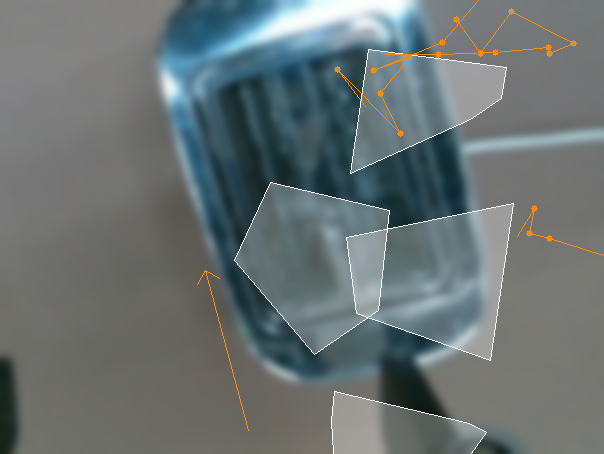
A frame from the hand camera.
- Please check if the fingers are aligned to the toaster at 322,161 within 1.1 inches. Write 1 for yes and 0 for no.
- 0
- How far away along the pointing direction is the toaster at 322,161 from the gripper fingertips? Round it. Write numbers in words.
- eight inches
